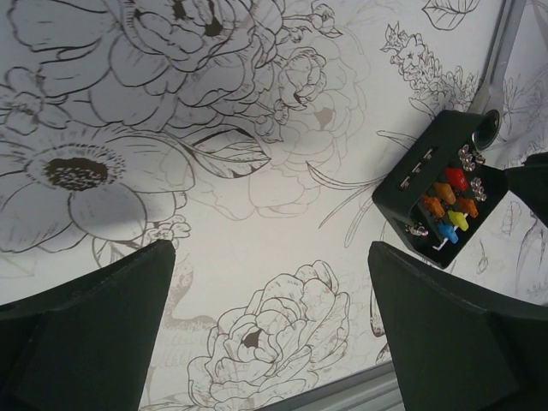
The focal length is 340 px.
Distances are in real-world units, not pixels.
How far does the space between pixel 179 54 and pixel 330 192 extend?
12.1cm

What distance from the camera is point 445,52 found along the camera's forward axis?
0.22m

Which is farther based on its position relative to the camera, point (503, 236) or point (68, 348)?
point (503, 236)

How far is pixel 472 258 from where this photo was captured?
348 millimetres

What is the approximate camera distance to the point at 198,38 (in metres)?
0.15

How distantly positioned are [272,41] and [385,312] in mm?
133

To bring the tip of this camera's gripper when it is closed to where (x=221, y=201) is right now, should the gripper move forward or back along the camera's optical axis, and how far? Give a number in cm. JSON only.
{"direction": "forward", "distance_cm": 3.1}

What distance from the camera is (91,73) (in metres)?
0.13

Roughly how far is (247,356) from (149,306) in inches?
5.30

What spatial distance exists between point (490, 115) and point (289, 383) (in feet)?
0.86

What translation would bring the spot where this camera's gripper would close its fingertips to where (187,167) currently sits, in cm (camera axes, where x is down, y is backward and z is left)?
(-3.7, -1.5, 3.6)

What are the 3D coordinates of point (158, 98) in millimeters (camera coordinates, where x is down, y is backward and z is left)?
(-47, -147, 51)

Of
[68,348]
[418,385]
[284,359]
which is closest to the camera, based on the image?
[68,348]

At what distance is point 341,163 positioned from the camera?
0.21 metres

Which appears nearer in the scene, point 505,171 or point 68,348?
point 68,348

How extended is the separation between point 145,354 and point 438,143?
0.696ft

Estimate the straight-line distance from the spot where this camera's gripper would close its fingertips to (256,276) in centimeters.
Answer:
6.8

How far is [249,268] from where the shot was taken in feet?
0.68

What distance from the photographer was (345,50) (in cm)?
18.4

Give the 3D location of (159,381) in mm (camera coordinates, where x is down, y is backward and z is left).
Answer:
(108, -205, 71)

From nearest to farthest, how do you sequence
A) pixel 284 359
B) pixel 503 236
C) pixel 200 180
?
1. pixel 200 180
2. pixel 284 359
3. pixel 503 236

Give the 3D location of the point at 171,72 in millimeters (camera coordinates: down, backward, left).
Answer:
(-59, -146, 45)

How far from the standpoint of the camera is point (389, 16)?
190 millimetres

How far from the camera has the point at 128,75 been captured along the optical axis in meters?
0.14

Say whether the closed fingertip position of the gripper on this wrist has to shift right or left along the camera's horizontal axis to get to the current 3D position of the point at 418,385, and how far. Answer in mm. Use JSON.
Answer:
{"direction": "right", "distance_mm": 49}

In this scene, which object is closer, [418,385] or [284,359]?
[418,385]

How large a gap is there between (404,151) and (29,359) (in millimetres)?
232
